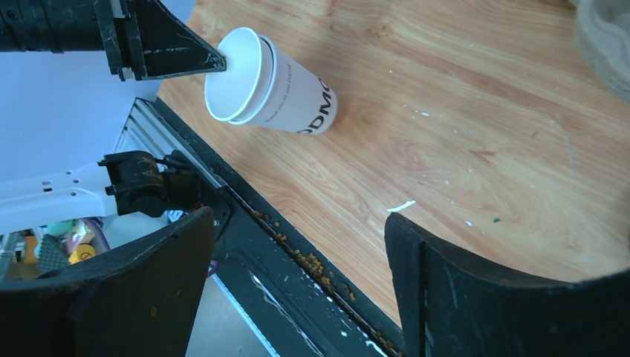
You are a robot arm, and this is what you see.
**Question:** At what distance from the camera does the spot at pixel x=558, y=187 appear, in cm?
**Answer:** 28.3 cm

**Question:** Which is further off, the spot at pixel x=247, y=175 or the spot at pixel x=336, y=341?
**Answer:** the spot at pixel x=247, y=175

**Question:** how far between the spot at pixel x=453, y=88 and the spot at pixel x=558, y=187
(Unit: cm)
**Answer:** 13.7 cm

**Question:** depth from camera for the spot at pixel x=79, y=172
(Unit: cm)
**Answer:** 41.3 cm

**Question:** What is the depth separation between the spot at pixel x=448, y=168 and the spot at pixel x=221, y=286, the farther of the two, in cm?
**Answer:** 16.8 cm

